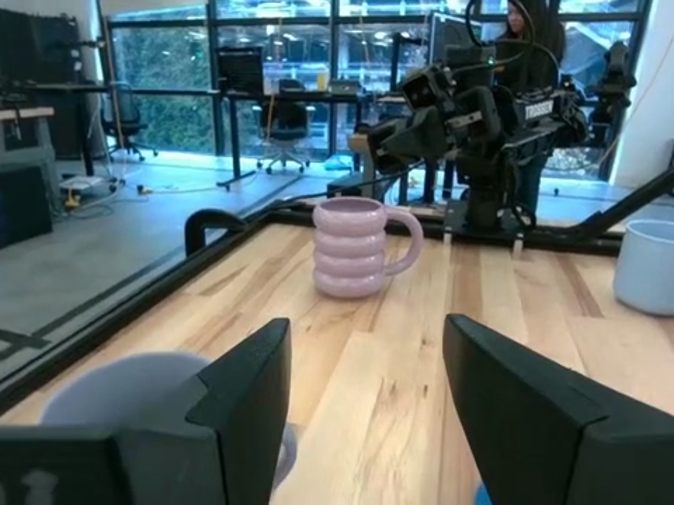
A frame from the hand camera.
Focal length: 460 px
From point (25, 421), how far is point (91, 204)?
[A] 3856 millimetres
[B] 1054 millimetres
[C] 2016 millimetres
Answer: [A] 3856 millimetres
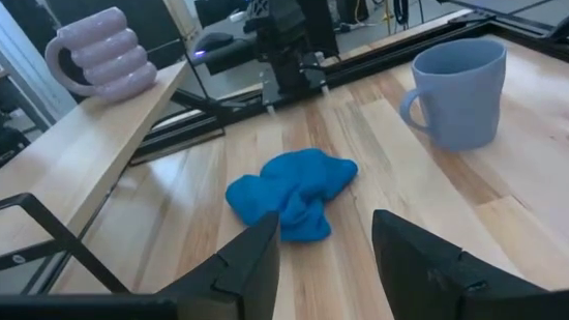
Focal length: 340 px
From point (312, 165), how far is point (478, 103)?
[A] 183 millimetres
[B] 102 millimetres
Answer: [A] 183 millimetres
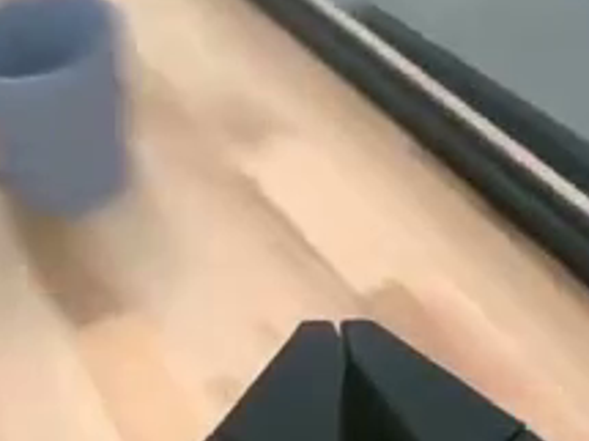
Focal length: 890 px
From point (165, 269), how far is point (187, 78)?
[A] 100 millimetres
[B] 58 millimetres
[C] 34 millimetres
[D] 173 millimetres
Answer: [D] 173 millimetres
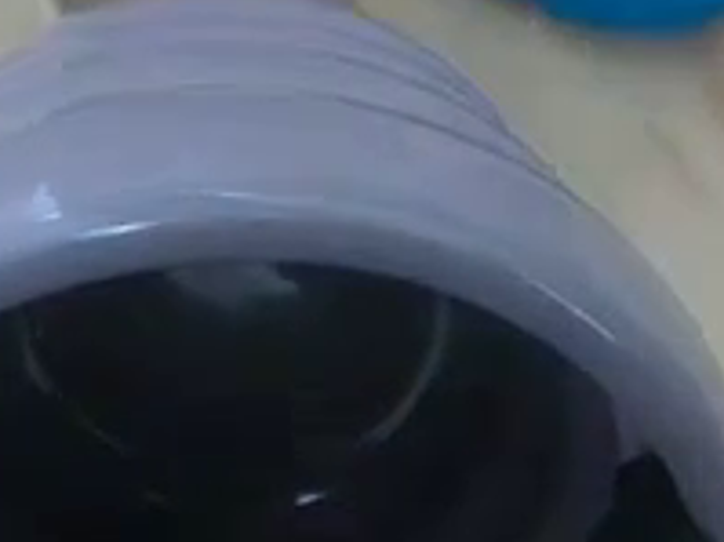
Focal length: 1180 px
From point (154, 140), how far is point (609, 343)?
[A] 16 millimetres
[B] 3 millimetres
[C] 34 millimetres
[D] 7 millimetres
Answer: [C] 34 millimetres
